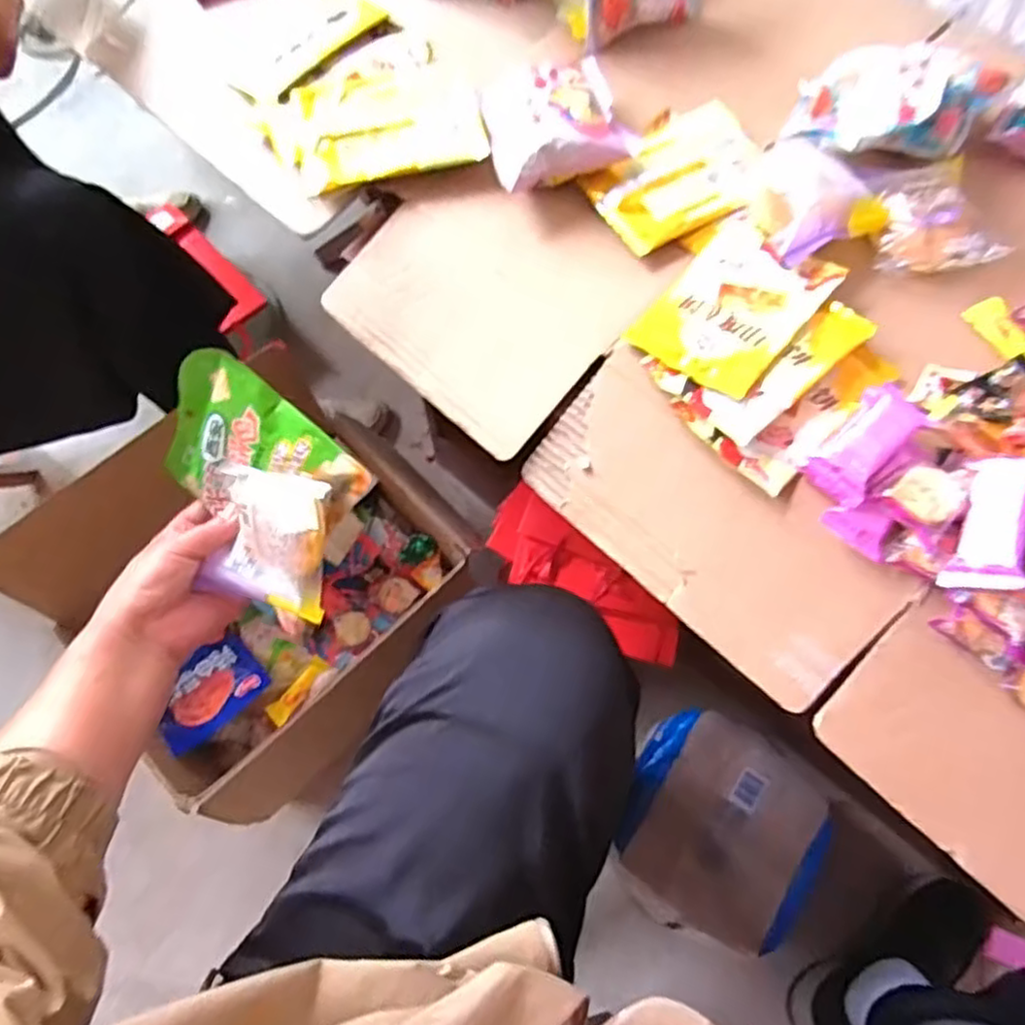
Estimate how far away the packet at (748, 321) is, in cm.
53.7
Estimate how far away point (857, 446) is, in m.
0.475
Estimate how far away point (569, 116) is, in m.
0.550
